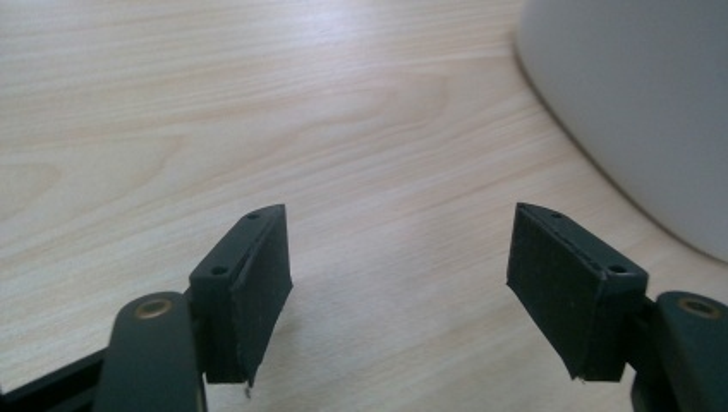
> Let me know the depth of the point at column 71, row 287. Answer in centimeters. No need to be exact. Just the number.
12
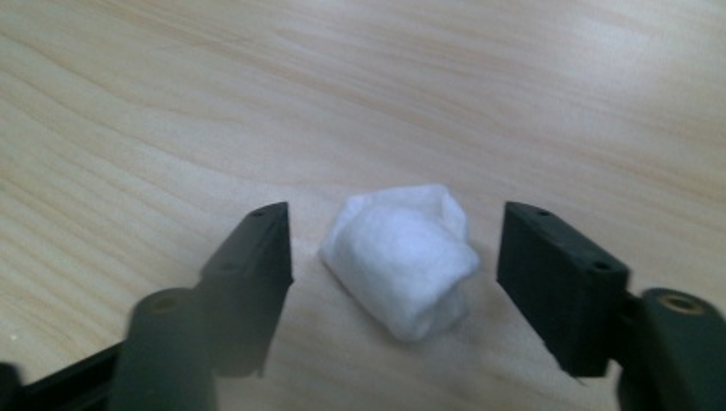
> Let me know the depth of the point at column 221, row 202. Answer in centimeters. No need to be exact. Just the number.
13
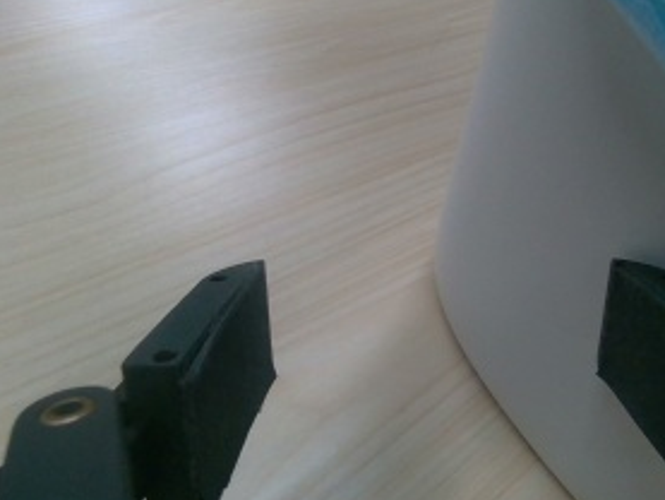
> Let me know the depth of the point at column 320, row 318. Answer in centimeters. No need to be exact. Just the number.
19
